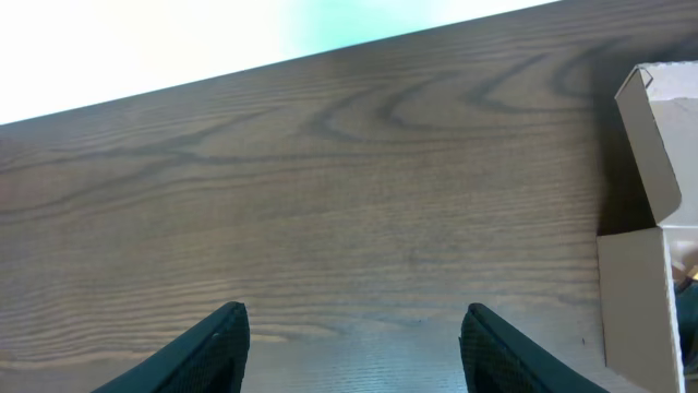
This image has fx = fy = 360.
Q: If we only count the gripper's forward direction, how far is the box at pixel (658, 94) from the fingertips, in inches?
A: 10.3 inches
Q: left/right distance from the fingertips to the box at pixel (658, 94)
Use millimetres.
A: Right: 283 millimetres
